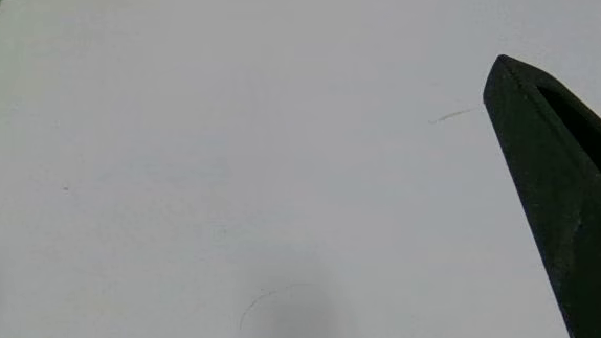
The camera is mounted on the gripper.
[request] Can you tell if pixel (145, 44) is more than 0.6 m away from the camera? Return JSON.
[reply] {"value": false}
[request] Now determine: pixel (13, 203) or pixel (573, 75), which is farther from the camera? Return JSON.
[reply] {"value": "pixel (573, 75)"}
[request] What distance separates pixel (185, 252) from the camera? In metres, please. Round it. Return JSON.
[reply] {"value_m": 0.22}
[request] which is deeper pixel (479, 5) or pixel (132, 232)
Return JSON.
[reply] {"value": "pixel (479, 5)"}
